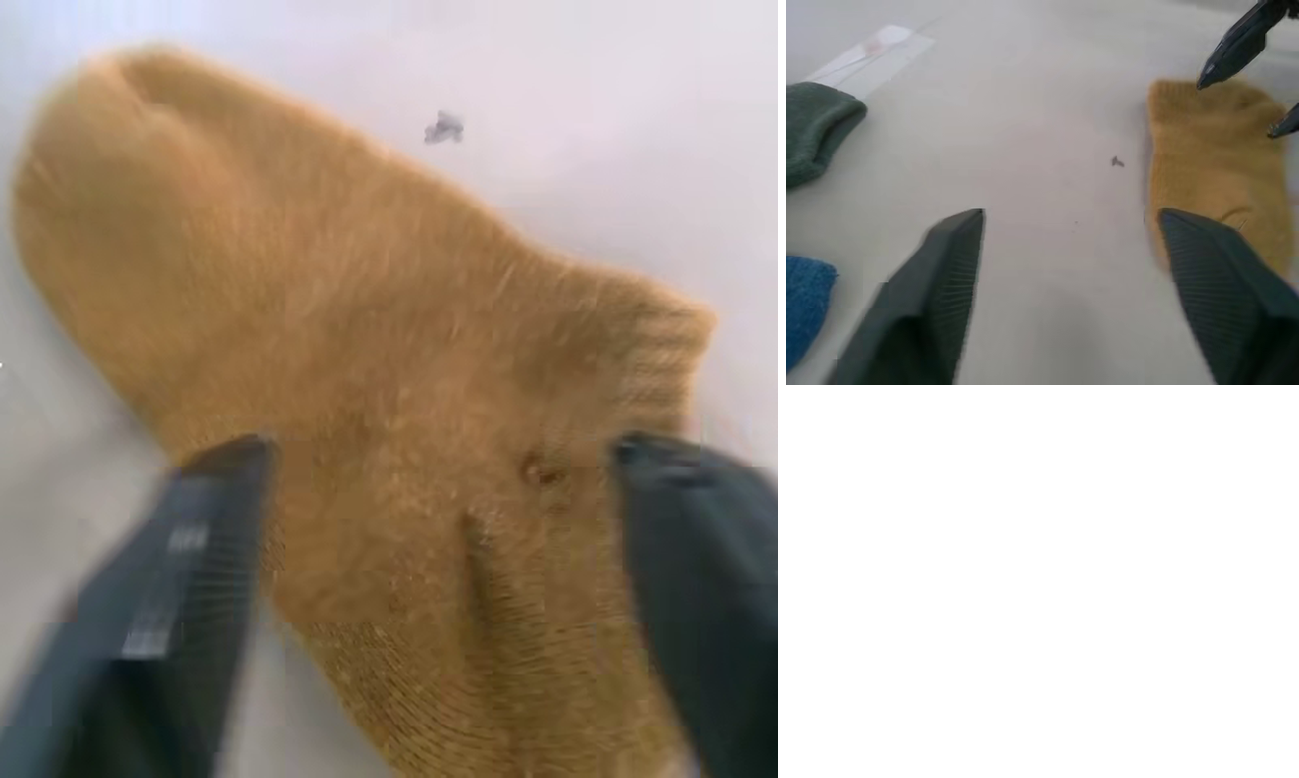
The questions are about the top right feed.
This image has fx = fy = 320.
spatial distance the surface at 1222,230 to the sock located at 1211,160 (meters): 0.118
the surface at 981,75 camera distance (meters): 0.239
distance camera to the sock located at 1211,160 (meters): 0.178
the surface at 1273,149 observed depth (meters): 0.187
camera-nearest of the surface at 1148,90 and the surface at 1222,230: surface at 1222,230
